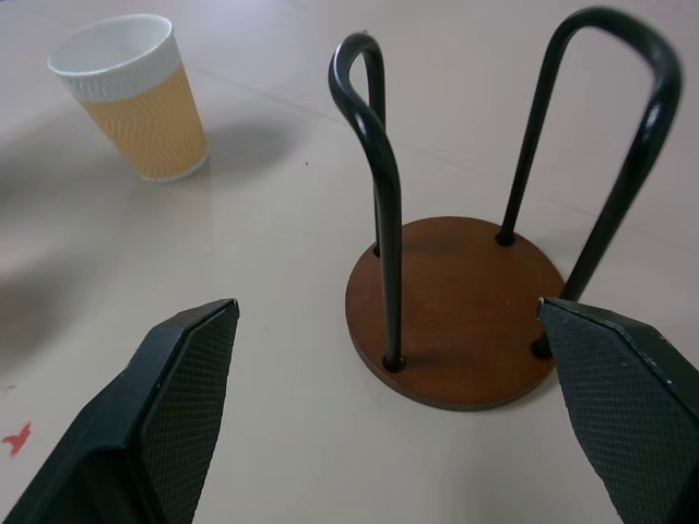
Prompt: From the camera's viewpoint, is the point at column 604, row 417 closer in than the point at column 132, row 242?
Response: Yes.

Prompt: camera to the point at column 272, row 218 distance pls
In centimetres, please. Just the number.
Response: 26.9

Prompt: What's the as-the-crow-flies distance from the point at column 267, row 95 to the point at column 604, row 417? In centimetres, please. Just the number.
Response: 34.2

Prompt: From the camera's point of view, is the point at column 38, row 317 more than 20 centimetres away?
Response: Yes.

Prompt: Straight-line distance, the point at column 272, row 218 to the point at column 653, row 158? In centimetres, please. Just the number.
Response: 20.4

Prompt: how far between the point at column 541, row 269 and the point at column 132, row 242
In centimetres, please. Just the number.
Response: 23.9

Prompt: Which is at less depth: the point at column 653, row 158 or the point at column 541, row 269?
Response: point at column 653, row 158

